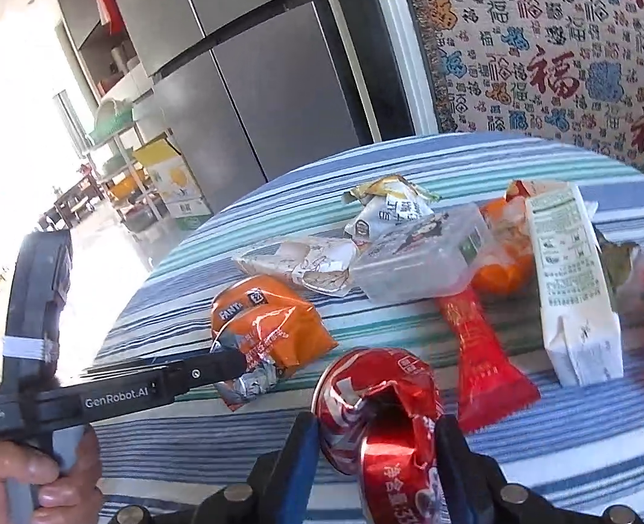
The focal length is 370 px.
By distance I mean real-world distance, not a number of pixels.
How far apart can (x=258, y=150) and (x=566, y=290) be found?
119.1cm

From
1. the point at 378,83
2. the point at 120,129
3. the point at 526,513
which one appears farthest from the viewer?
the point at 120,129

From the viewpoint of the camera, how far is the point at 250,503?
66mm

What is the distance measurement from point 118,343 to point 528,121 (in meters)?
0.907

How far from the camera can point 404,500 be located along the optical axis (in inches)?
3.30

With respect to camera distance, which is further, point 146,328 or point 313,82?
point 313,82

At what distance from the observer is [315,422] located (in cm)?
10.4

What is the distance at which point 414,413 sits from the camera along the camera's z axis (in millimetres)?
99

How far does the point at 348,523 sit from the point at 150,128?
7.354 ft

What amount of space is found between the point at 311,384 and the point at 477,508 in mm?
184

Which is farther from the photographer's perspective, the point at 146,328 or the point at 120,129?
the point at 120,129

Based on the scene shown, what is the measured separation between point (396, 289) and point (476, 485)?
0.183 m

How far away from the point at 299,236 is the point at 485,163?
0.235m

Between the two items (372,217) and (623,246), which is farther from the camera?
(372,217)

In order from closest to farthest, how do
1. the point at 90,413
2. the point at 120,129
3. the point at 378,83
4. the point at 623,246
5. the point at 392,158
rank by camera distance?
1. the point at 90,413
2. the point at 623,246
3. the point at 392,158
4. the point at 378,83
5. the point at 120,129

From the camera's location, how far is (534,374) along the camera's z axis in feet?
0.605

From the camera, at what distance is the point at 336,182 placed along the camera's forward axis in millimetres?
486

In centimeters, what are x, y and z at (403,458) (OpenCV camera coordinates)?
(2.1, 5.3, 9.0)

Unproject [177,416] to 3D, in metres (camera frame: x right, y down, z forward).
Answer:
(-0.116, 0.114, 0.256)

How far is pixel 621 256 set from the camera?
0.189 m

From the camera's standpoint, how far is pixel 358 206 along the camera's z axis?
0.410 metres

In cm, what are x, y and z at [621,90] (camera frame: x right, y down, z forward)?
(61.3, -41.3, 54.7)

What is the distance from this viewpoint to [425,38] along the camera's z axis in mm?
749
